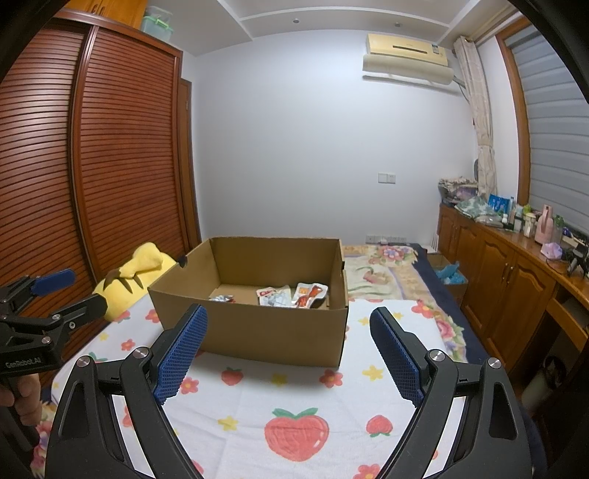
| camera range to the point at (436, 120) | 4.9 feet |
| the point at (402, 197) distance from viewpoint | 6.0 feet |
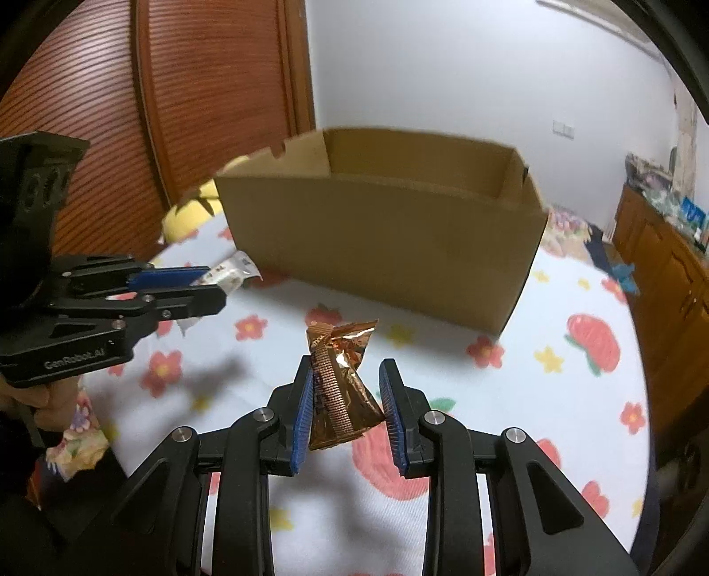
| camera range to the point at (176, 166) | 2.2 feet |
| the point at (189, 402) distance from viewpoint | 0.6 feet |
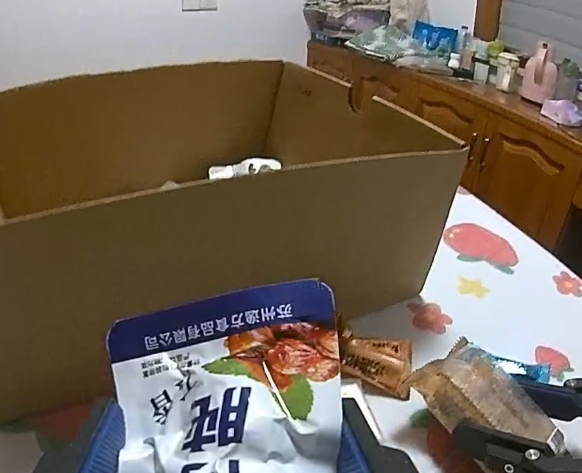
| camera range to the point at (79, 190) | 1.2 feet |
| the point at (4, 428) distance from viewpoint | 0.6 feet |
